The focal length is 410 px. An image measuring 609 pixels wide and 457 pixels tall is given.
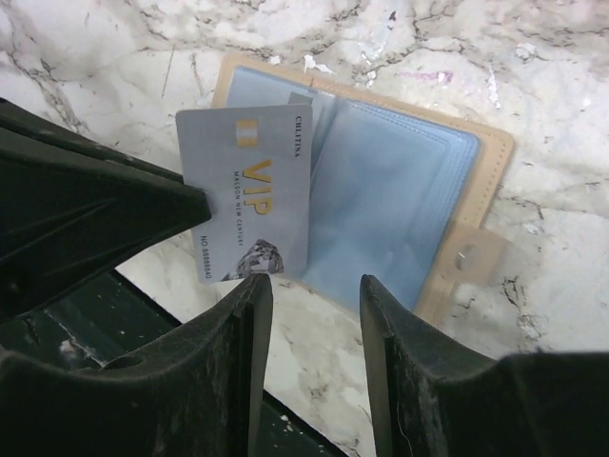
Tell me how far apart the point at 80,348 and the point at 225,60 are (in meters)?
0.236

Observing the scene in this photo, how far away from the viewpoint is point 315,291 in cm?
22.0

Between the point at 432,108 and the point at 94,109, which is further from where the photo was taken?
the point at 94,109

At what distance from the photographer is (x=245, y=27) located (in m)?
0.227

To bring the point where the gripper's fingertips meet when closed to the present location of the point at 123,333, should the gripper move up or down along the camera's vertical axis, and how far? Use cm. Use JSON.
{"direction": "down", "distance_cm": 5.4}

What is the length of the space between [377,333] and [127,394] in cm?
5.9

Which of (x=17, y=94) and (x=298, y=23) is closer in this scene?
(x=298, y=23)

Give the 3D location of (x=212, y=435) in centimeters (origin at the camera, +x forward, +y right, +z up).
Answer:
(7.7, -1.7, -3.8)

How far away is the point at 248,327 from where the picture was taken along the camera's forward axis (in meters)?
0.107

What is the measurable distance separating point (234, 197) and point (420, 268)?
0.088 m

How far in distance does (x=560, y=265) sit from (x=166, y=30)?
0.815 ft

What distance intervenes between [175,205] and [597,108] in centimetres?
17.1

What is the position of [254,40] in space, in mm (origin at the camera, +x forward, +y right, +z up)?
(225, -27, 102)

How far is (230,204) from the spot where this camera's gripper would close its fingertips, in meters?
0.057

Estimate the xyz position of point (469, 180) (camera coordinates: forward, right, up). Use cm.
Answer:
(17.5, 7.2, 2.1)

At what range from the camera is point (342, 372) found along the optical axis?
21.8cm

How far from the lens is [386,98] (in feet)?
0.635

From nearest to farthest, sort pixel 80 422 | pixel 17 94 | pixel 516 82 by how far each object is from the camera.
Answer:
pixel 80 422
pixel 516 82
pixel 17 94

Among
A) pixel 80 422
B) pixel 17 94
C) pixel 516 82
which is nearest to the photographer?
pixel 80 422

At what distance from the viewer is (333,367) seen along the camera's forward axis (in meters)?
0.220

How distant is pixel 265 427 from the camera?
0.801 feet

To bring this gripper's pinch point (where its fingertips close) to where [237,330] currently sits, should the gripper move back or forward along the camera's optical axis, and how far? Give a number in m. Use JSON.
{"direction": "back", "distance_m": 0.053}

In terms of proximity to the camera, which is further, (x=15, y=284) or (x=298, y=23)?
(x=298, y=23)

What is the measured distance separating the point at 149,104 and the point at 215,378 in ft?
0.749

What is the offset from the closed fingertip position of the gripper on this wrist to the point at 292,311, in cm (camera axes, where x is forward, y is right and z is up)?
(8.0, -1.0, -2.6)

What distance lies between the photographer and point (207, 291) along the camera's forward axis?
0.256 m

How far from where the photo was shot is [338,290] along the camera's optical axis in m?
0.210
